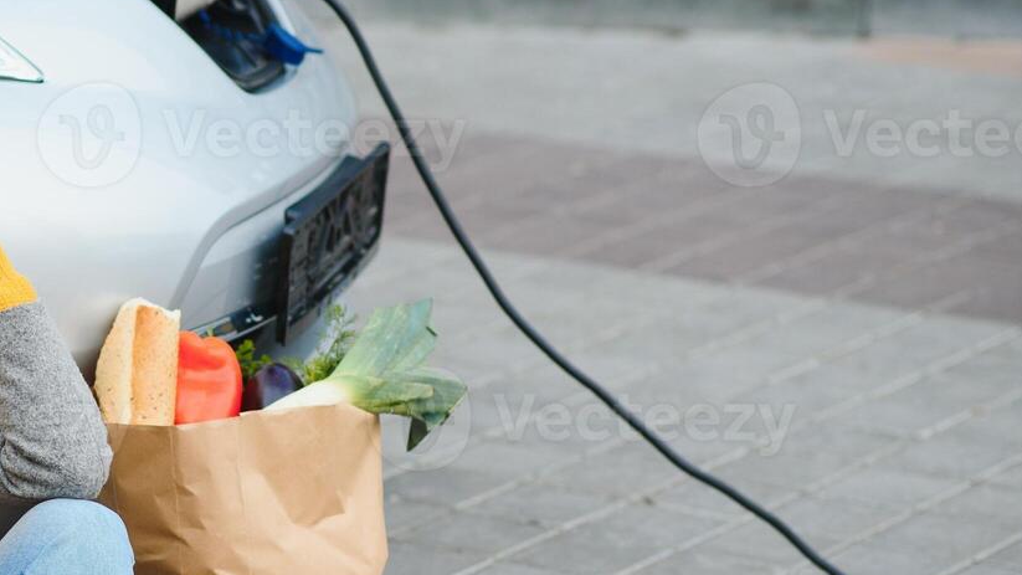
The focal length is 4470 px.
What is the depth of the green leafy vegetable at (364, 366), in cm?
657.8
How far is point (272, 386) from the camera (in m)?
6.64
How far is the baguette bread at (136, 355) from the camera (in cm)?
622.7
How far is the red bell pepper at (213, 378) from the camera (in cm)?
639.8
